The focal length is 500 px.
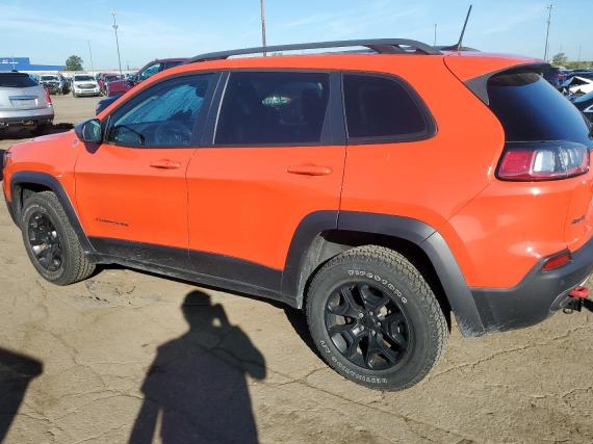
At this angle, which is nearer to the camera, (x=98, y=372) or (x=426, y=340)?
(x=426, y=340)

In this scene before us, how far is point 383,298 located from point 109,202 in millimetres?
2126

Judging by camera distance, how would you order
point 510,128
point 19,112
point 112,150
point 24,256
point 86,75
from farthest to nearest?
point 86,75
point 19,112
point 24,256
point 112,150
point 510,128

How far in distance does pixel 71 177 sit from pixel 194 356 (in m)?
1.71

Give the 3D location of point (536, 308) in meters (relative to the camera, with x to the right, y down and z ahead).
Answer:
(1.14, 0.41, 2.33)

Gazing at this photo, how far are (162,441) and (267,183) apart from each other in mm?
1418

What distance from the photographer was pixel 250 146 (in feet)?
9.61

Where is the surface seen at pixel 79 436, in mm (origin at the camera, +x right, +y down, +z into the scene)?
(-1066, 1054, 2440)

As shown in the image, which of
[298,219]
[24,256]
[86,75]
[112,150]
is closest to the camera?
[298,219]

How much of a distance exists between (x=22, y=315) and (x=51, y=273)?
55cm

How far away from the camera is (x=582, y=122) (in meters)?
2.72

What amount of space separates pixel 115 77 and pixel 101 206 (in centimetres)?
3831

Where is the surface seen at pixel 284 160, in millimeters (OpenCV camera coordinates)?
(-65, -339, 2750)

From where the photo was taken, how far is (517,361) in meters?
2.96

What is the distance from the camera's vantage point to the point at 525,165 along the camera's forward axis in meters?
2.19

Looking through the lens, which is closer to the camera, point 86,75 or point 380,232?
point 380,232

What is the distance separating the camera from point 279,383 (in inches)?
111

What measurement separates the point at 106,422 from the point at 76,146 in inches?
85.9

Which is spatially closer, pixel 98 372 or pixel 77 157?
pixel 98 372

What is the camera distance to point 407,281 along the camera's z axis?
246 cm

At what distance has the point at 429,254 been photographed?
2352mm

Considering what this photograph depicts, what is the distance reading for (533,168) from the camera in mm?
2190

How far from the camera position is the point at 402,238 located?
96.7 inches
